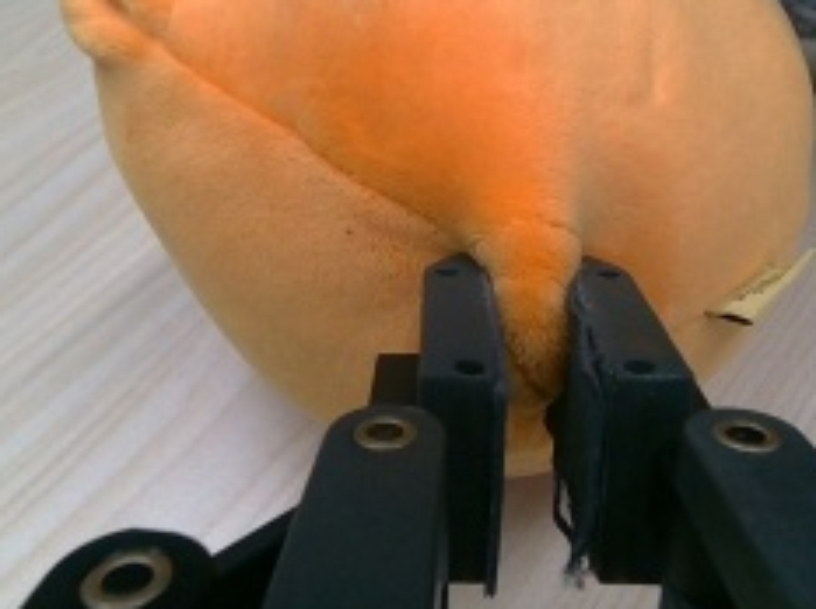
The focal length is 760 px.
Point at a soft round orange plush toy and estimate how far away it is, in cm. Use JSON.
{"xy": [457, 61], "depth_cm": 12.3}
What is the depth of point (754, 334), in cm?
18.6
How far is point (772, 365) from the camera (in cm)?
18.1
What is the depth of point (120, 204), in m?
0.232
